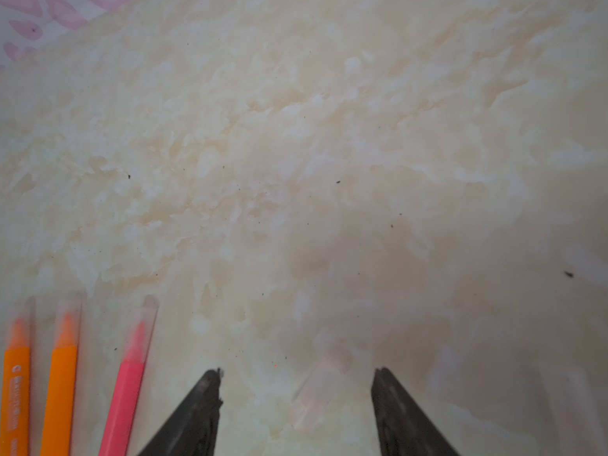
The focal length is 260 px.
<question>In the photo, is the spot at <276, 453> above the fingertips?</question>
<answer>no</answer>
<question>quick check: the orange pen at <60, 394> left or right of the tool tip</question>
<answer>left</answer>
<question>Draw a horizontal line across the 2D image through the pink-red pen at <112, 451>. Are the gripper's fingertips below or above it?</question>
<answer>above</answer>
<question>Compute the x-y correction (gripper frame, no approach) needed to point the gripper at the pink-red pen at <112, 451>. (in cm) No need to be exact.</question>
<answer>12 centimetres to the left / 11 centimetres down</answer>
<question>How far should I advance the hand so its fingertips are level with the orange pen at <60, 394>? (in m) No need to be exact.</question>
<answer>approximately 0.07 metres</answer>
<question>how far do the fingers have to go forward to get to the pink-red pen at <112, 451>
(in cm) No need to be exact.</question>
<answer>approximately 3 centimetres</answer>
